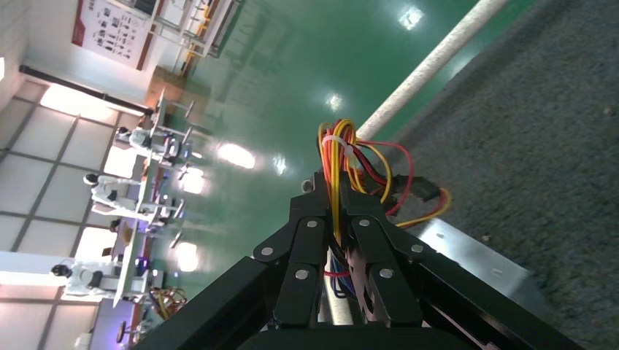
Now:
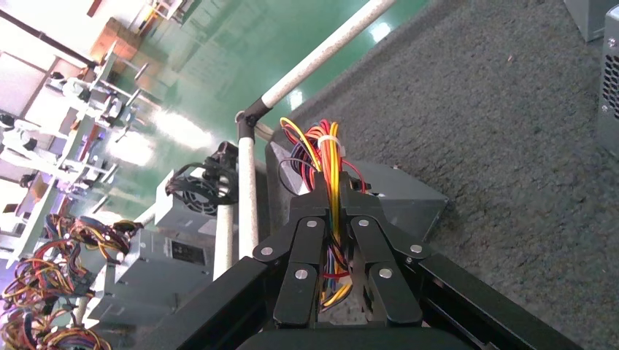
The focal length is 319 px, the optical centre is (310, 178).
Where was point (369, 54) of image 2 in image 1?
[429, 106]
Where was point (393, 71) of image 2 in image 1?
[461, 126]
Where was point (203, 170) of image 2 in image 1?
hidden
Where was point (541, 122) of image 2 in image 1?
out of view
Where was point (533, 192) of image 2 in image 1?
out of view
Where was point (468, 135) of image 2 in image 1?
[570, 205]
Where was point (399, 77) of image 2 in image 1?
[469, 133]
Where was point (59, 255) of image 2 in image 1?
hidden
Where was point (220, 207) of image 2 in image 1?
hidden
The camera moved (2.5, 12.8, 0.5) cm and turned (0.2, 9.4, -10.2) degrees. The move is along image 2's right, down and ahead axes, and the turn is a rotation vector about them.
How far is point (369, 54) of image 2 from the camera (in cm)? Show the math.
Match in image 1: (429, 106)
Lens distortion: small
Without the rotation = (429, 106) rotated by (-0.2, -9.4, 10.2) degrees = (383, 127)
Disparity in y = 127 - 54 = 73 px
Pixels from centre = 127 - 178 = -51 px
Depth = (focal length · move down - pixels from centre · move ahead) / disparity = (319 · 12.8 - (-51) · 0.5) / 73 = (4083.2 - (-25.5)) / 73 = 4108.7 / 73 = 56.3 cm
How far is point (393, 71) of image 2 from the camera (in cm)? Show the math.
Match in image 1: (461, 126)
Lens distortion: small
Without the rotation = (461, 126) rotated by (-0.2, -9.4, 10.2) degrees = (407, 152)
Disparity in y = 152 - 71 = 81 px
Pixels from centre = 152 - 178 = -26 px
Depth = (focal length · move down - pixels from centre · move ahead) / disparity = (319 · 12.8 - (-26) · 0.5) / 81 = (4083.2 - (-13)) / 81 = 4096.2 / 81 = 50.6 cm
